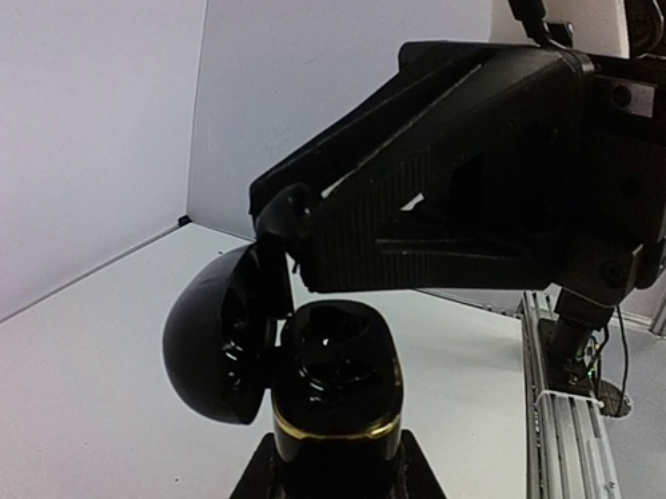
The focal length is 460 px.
A string stretched from the point at (327, 246) to the point at (130, 151) would measure 77.1 centimeters.
The depth of the point at (130, 151) is 74.5 centimeters.
The distance between the lens and the point at (533, 104) is 9.4 centimeters.
Relative to the camera, the point at (327, 246) sits at a depth of 8.7 centimeters.
The depth of the point at (503, 403) is 56.5 centimeters.
From the viewpoint of this photo, the point at (447, 266) is 10.3 centimeters away.
The point at (581, 274) is at a depth of 11.5 centimeters.
